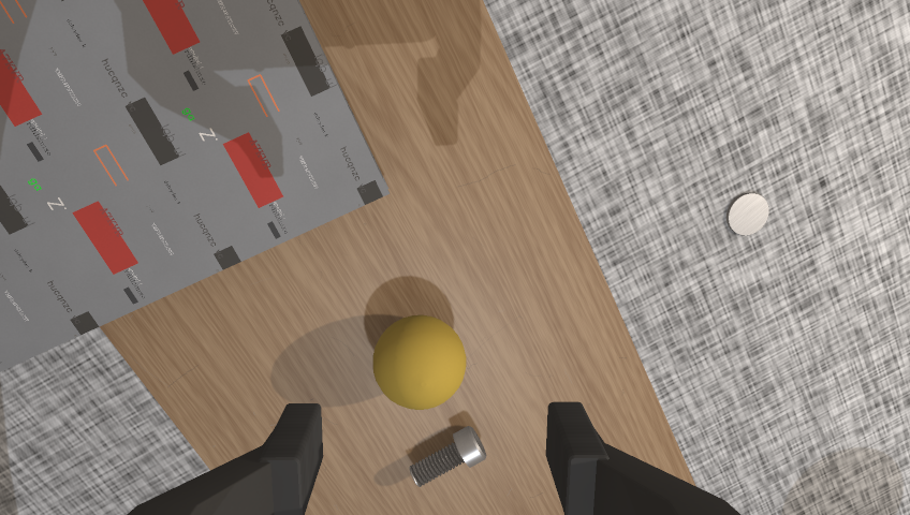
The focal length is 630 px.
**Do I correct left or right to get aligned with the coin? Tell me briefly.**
My answer: right.

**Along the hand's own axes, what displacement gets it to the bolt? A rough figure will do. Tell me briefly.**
It's 7 millimeters right, 81 millimeters down and 123 millimeters forward.

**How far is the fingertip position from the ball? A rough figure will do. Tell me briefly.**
Approximately 92 millimeters.

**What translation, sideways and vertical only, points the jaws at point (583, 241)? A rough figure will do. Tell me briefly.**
Approximately 72 millimeters right and 26 millimeters up.

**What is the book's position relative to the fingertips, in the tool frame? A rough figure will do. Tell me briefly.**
Shift 112 millimeters left, 71 millimeters up and 101 millimeters forward.

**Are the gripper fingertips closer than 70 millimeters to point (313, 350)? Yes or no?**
no

